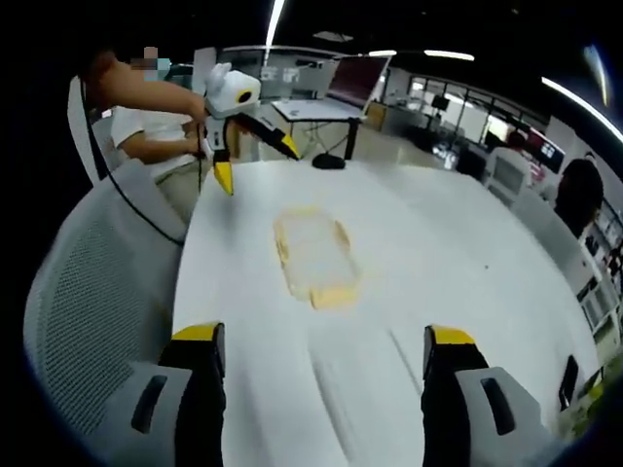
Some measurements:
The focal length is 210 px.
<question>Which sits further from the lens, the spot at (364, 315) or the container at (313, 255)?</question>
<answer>The container at (313, 255).</answer>
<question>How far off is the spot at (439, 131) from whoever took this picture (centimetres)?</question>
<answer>Maybe 392.9 cm.</answer>
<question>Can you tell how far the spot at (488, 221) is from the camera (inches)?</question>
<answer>About 20.1 in.</answer>
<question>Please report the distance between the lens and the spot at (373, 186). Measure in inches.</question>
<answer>The spot at (373, 186) sits about 20.7 in away.</answer>
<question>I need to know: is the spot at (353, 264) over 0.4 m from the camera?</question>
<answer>No</answer>
